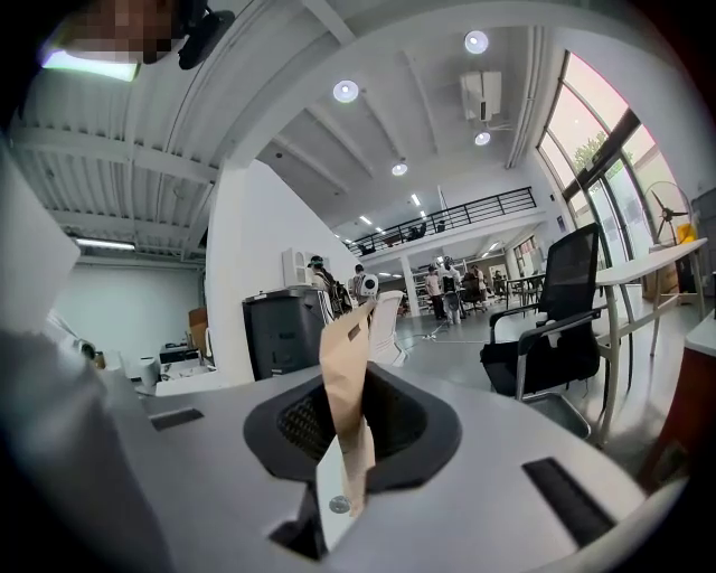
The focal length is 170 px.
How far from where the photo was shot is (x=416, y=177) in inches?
223.33

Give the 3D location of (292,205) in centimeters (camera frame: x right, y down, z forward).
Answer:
(-133.4, -156.6, 313.5)

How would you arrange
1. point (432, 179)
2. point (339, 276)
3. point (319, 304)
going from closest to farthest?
1. point (319, 304)
2. point (339, 276)
3. point (432, 179)

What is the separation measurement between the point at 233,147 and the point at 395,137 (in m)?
5.099

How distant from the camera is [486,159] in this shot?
4.185 metres

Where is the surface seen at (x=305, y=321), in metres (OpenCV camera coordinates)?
(-0.374, 0.280, 1.163)

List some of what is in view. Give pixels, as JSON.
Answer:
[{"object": "tan paper packet", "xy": [345, 368]}]

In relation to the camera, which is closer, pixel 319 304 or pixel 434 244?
pixel 319 304

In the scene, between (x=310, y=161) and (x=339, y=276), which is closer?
(x=339, y=276)

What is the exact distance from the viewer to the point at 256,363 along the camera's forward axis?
1.158m

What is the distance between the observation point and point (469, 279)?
4.302m

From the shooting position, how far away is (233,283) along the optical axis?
1.183m

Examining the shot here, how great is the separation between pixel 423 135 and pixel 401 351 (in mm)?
6194

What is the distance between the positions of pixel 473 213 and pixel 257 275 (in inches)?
242.19

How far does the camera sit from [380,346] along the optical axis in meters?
0.975

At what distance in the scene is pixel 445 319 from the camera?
159.11 inches

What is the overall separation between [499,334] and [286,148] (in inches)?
271.64

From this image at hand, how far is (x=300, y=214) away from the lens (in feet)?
10.647
